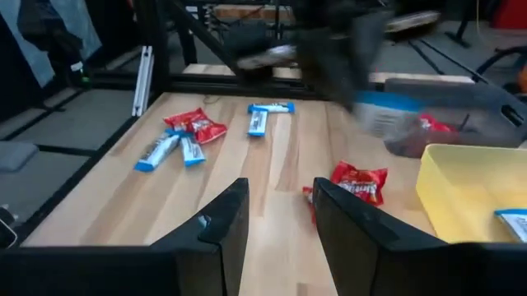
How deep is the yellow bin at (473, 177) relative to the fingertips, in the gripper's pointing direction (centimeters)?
23.9 centimeters.
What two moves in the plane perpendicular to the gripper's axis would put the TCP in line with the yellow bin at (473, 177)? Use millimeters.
Right by 286 millimeters, then down by 116 millimeters.
